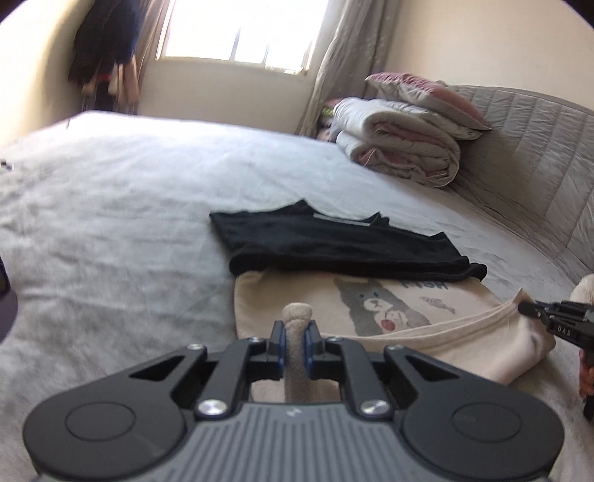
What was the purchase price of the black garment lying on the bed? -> The photo cannot show its price.
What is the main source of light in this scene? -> Daylight from behind the bed.
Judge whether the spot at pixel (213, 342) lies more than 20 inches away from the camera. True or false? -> false
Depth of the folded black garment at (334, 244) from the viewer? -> 13.4 inches from the camera.
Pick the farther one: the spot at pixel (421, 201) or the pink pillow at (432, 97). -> I think the pink pillow at (432, 97).
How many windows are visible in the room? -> There is one window visible.
